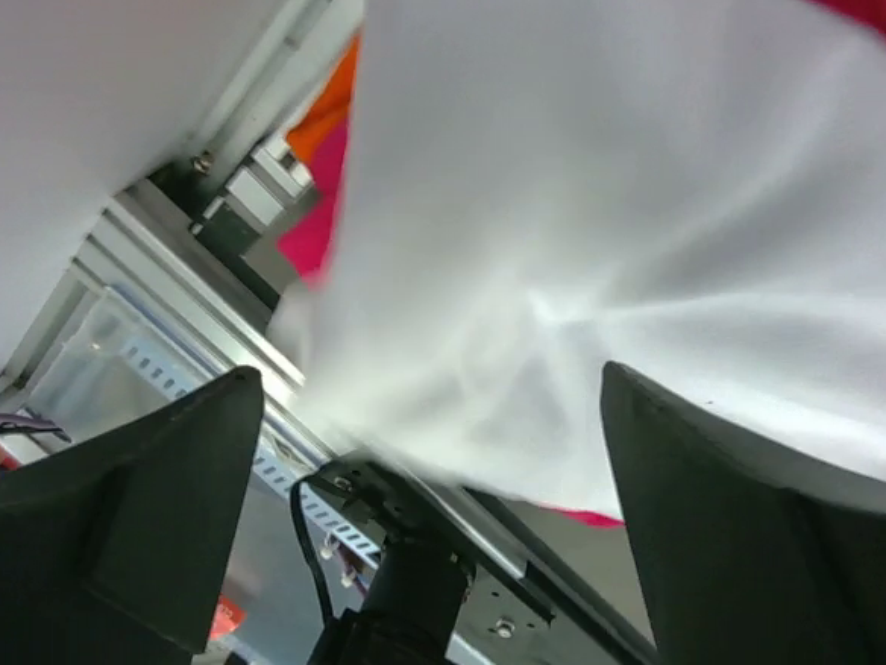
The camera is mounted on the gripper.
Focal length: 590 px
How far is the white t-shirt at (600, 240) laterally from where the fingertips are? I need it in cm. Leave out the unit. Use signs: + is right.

+5.0

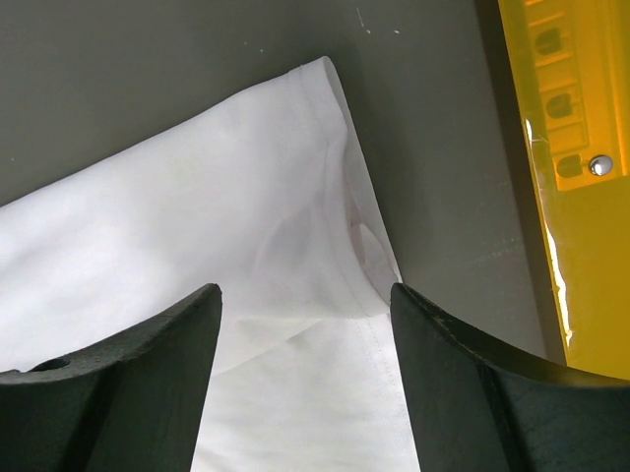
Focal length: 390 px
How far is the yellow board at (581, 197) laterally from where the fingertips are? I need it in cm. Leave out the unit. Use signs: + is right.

+11.1

